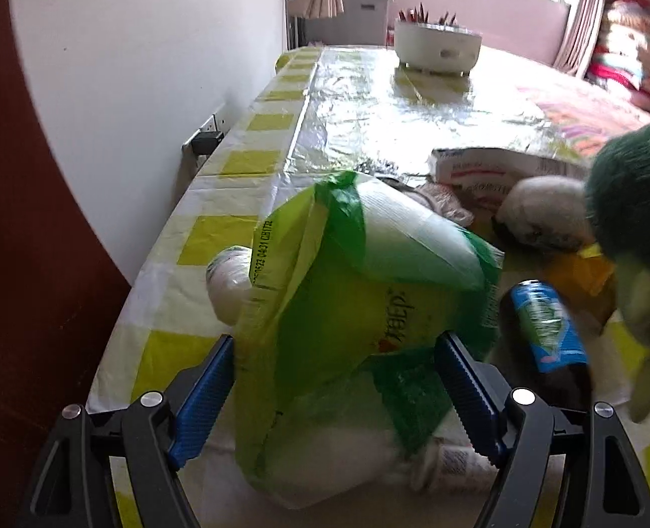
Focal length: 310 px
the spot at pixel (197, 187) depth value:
10.9 in
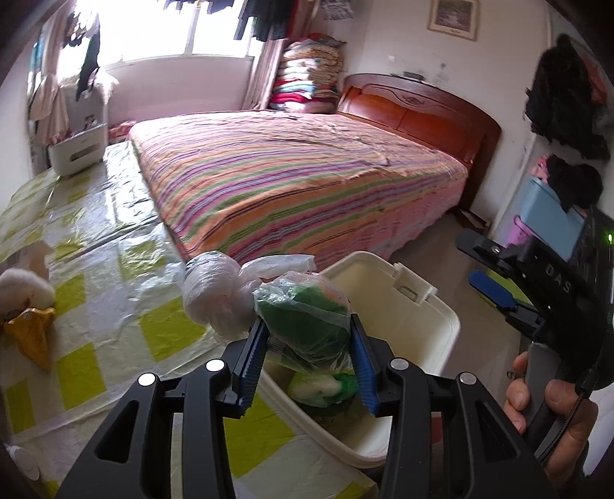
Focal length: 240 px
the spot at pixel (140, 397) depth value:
2.0 in
